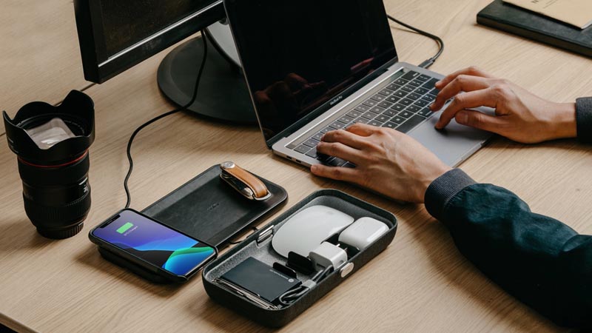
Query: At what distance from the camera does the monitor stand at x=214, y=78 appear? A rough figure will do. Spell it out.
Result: one hundred sixty-six centimetres
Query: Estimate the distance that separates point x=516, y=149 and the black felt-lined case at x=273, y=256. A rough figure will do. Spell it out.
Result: thirty-eight centimetres
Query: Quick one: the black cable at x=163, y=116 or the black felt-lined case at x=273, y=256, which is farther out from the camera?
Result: the black cable
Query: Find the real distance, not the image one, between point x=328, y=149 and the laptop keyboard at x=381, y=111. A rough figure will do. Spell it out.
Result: fourteen centimetres
